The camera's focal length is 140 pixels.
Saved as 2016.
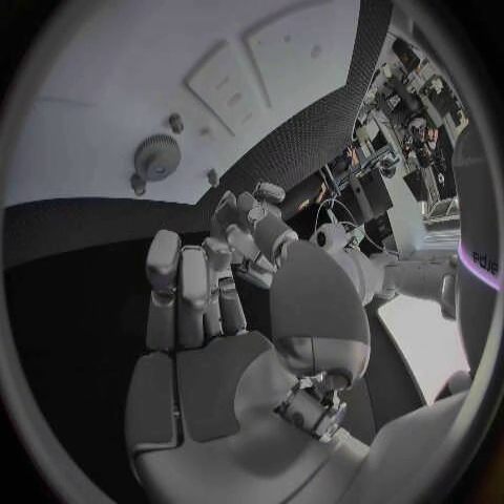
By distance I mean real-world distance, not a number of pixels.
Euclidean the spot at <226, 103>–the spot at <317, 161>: 47 centimetres
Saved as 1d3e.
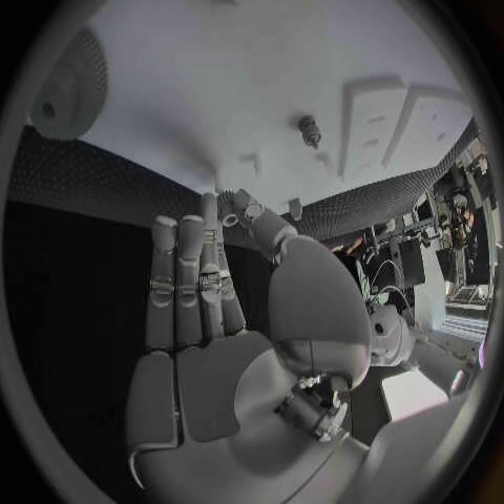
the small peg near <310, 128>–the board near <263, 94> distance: 4 centimetres
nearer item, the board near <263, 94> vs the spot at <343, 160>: The board near <263, 94>
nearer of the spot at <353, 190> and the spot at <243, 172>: The spot at <243, 172>
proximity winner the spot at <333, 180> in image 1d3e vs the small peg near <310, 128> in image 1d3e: The small peg near <310, 128> in image 1d3e
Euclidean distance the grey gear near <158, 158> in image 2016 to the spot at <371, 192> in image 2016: 138 centimetres
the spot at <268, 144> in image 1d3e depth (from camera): 11 centimetres
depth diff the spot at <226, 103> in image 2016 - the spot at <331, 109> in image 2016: -9 centimetres
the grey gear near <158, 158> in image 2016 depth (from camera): 13 centimetres
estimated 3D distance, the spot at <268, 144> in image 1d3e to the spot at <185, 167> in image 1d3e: 8 centimetres
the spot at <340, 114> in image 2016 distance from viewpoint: 24 centimetres
